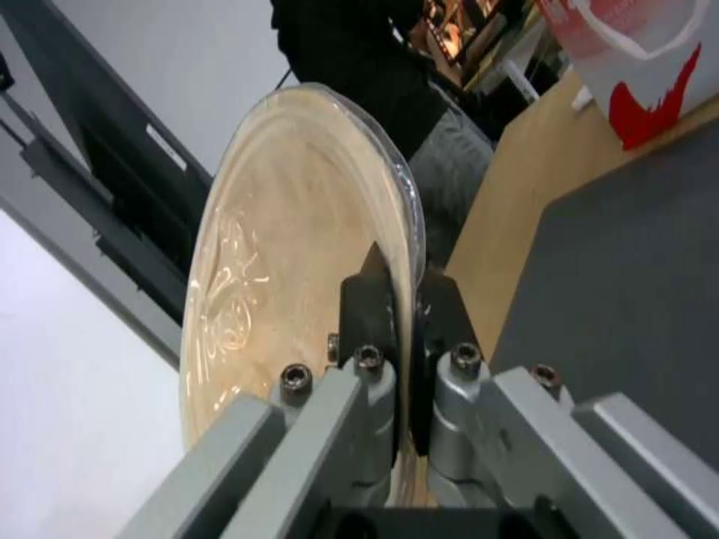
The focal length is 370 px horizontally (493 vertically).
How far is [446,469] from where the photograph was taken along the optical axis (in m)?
0.10

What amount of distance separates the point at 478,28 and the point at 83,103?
5.112ft

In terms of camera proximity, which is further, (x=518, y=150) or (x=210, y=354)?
(x=518, y=150)

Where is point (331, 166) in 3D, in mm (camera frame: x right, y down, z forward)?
(-12, -34, 158)

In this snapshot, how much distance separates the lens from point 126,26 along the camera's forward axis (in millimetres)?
2436

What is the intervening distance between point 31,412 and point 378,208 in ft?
2.22

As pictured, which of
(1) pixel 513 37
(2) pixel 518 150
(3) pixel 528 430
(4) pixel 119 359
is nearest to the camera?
(3) pixel 528 430

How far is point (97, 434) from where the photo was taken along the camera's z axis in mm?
572

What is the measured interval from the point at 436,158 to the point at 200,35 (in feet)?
7.30

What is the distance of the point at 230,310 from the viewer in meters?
0.20

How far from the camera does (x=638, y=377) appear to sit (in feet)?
1.09

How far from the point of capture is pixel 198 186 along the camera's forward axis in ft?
2.12

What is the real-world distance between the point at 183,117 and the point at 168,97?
133 millimetres

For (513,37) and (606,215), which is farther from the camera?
(513,37)

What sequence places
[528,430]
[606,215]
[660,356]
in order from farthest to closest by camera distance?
[606,215] → [660,356] → [528,430]

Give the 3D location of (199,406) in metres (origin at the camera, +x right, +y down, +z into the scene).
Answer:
(-0.088, 0.056, 0.200)

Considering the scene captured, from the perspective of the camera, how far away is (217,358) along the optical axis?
0.20 metres

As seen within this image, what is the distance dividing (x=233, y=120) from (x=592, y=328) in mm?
2623

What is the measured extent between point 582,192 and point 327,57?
0.80 metres

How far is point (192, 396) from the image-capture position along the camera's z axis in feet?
0.67

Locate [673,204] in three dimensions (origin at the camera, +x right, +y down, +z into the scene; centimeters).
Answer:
(34.5, -5.5, 39.6)

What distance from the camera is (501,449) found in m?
0.08

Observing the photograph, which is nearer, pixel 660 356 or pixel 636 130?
pixel 660 356
